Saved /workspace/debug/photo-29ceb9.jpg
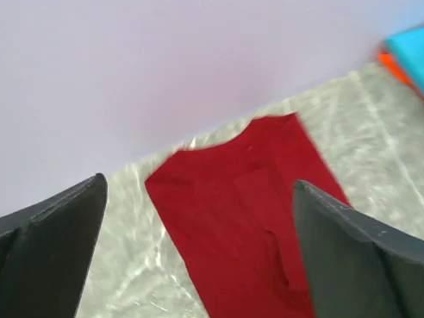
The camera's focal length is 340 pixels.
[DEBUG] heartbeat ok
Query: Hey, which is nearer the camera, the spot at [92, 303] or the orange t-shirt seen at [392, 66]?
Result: The spot at [92, 303]
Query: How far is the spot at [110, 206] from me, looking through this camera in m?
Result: 0.510 m
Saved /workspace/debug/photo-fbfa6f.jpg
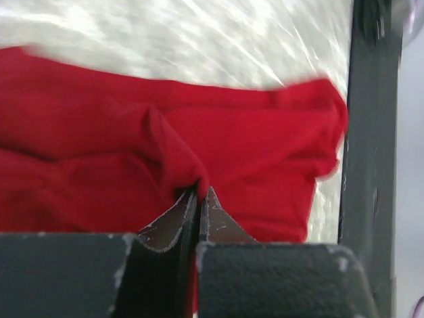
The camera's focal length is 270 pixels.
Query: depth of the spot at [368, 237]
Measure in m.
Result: 0.406 m
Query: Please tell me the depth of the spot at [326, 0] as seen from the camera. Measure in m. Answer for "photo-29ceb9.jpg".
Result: 0.432 m
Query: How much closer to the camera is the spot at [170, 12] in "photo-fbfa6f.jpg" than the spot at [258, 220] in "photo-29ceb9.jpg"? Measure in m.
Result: 0.180 m
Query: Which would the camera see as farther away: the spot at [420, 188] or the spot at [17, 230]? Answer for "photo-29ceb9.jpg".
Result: The spot at [420, 188]
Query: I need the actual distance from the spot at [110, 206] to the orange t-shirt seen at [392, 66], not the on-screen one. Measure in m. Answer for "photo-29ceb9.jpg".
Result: 0.554 m
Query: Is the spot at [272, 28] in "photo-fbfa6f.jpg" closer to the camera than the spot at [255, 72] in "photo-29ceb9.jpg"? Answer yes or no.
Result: Yes
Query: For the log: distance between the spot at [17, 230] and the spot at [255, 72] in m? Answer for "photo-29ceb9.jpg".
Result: 0.444 m
